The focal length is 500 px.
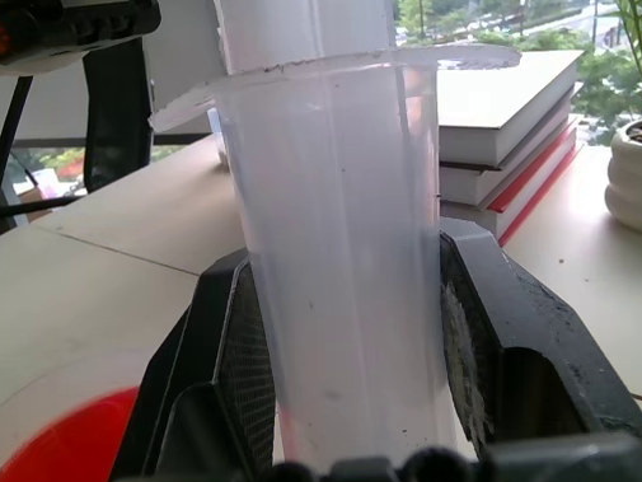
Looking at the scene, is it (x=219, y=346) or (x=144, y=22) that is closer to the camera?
(x=219, y=346)

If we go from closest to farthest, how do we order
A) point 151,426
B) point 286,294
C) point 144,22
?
point 151,426 → point 286,294 → point 144,22

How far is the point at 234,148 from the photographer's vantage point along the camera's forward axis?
79 millimetres

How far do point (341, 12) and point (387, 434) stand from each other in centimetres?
7.2

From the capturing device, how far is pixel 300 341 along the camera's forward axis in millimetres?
86

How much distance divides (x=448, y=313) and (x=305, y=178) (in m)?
0.032

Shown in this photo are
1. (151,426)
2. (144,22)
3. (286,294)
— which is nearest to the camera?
(151,426)

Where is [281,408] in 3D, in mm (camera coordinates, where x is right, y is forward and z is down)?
(-7, 94, 32)

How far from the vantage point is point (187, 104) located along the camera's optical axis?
8.1cm

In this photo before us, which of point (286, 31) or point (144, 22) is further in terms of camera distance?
point (144, 22)

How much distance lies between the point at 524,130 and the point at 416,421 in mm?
396

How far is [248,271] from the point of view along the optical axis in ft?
0.295

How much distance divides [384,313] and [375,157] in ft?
0.084

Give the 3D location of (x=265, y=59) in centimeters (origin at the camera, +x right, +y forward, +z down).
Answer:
(-0.9, 7.5, -2.8)

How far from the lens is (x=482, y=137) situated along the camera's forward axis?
0.391 m

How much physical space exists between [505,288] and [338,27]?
4.5 centimetres

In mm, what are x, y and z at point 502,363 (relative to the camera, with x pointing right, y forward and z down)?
(22, 62, 15)

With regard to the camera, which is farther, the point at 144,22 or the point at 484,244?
the point at 144,22

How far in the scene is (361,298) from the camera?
8.1 cm

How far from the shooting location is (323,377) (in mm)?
88

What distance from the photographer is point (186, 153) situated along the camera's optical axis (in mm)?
801

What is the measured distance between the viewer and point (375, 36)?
7.6 centimetres

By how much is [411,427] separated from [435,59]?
0.063 metres
